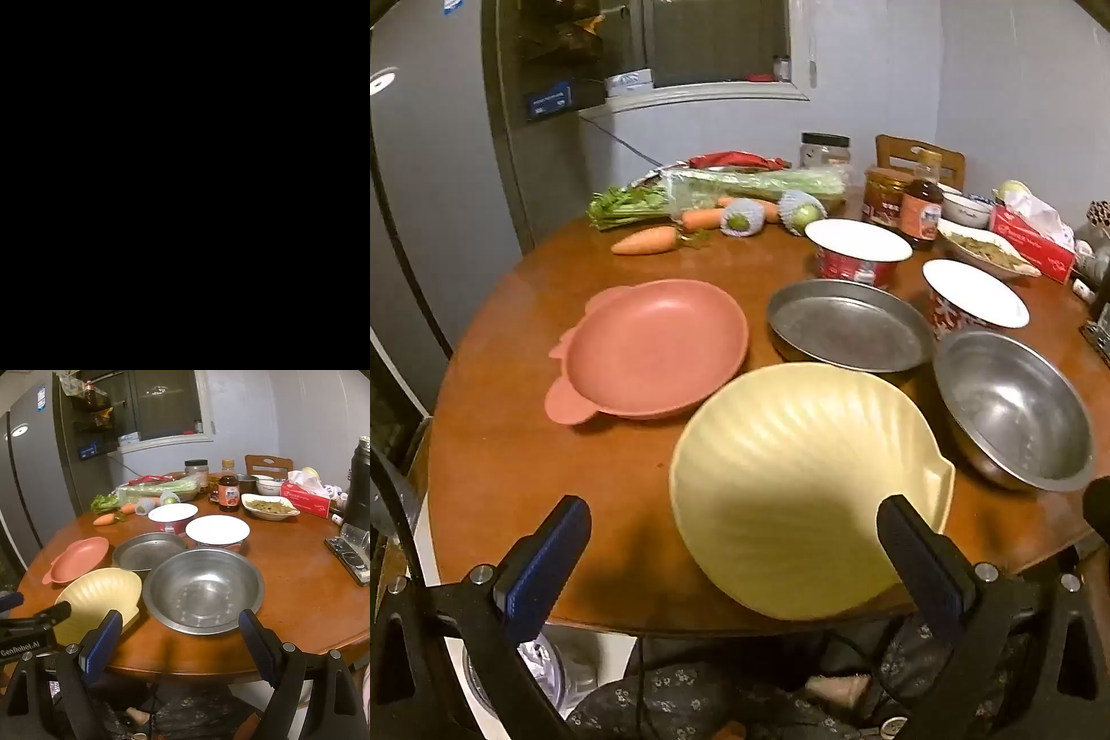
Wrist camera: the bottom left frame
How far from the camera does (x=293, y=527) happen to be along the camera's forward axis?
15.52 inches

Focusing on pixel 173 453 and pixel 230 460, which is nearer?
pixel 230 460

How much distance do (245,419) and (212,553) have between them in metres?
1.516

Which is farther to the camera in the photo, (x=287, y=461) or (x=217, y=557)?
(x=287, y=461)

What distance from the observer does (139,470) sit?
55.31 inches

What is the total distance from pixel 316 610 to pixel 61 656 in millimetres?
285

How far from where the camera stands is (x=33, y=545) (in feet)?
3.459

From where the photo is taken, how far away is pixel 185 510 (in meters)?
0.399

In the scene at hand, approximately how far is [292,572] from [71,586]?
376 millimetres

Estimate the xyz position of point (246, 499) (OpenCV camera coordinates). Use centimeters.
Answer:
(19.0, -17.2, 50.5)

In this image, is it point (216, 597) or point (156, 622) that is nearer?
point (156, 622)

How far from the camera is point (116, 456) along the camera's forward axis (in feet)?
4.289

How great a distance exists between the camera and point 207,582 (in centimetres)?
25.7

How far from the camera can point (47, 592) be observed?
0.270 metres

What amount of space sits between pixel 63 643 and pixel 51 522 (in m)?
1.147

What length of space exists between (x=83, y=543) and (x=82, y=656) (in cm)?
37.5

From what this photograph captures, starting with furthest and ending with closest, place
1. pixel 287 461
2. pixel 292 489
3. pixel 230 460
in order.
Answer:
1. pixel 287 461
2. pixel 292 489
3. pixel 230 460

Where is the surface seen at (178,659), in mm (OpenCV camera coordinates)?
(-7, 115, 169)

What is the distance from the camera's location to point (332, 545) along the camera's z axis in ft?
0.973

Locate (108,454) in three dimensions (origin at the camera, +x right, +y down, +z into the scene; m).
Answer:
(-0.675, -0.918, 1.285)

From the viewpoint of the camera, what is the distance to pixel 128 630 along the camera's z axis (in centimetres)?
20.5

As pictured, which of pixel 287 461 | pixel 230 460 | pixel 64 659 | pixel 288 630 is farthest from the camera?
pixel 287 461

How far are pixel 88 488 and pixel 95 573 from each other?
1083 millimetres
